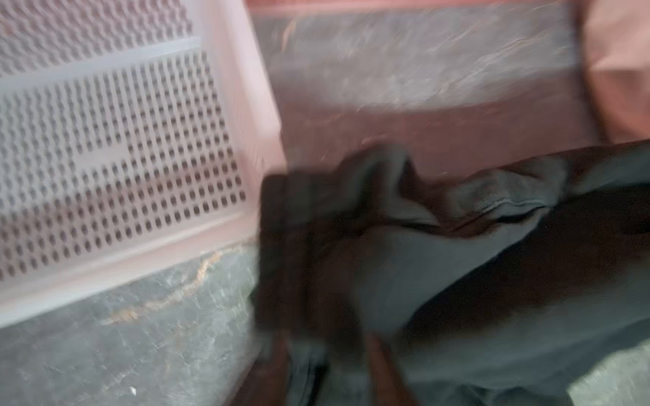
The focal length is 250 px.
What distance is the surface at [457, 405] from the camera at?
20.3cm

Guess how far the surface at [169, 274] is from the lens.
25.5cm

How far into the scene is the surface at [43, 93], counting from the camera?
26.8cm

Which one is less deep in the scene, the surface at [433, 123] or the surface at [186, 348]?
The surface at [186, 348]

